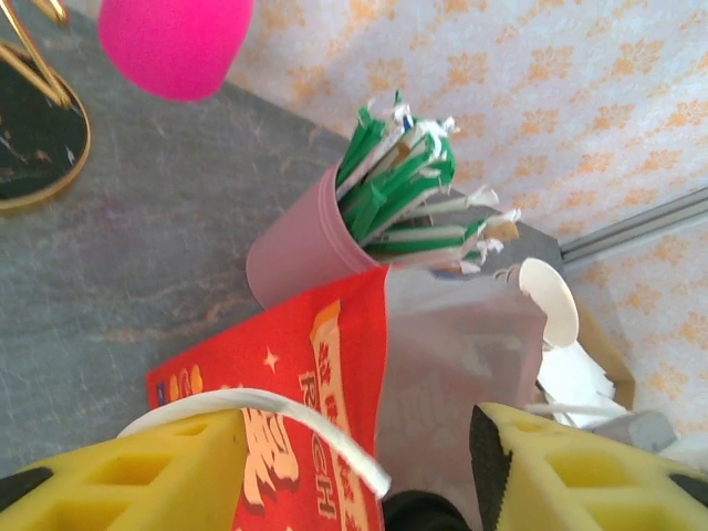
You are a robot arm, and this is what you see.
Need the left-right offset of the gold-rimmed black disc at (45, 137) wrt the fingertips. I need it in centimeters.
left: 24.7
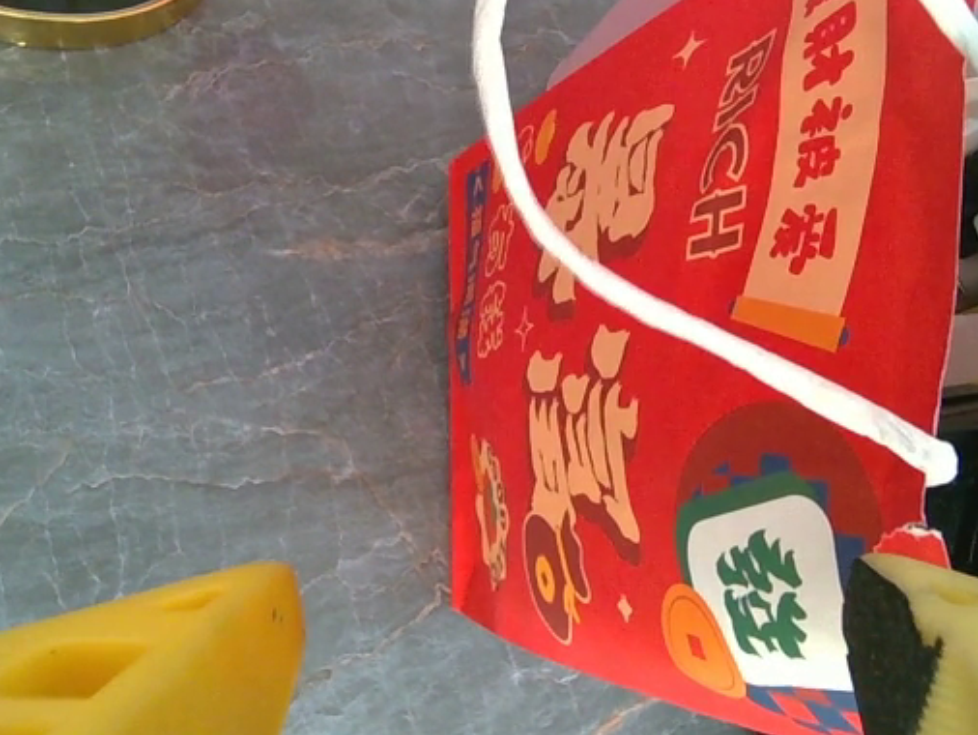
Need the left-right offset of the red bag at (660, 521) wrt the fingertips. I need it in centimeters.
right: 2.2
